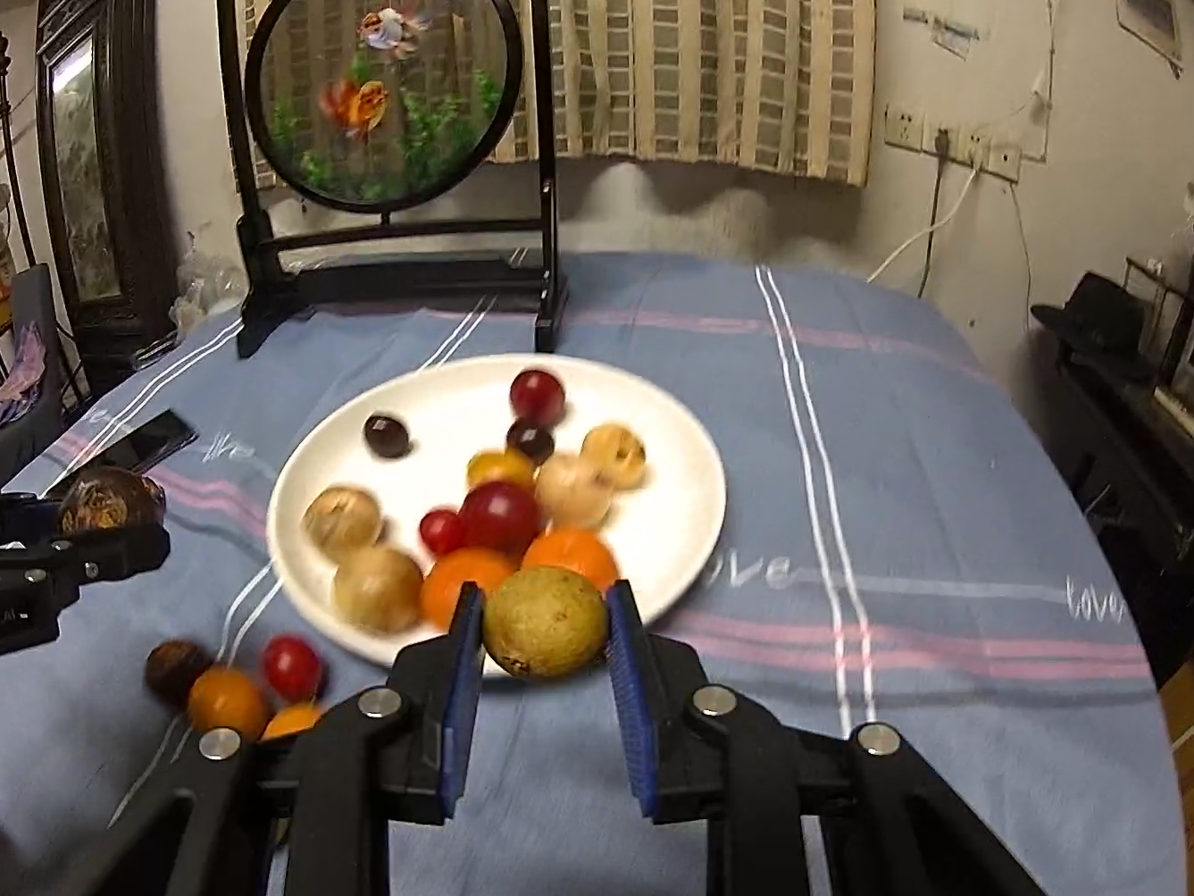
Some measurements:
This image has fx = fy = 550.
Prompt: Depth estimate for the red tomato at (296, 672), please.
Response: 8 inches

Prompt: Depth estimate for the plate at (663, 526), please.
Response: 11 inches

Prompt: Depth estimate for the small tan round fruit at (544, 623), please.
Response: 4 inches

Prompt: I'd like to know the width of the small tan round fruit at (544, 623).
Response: 1 inch

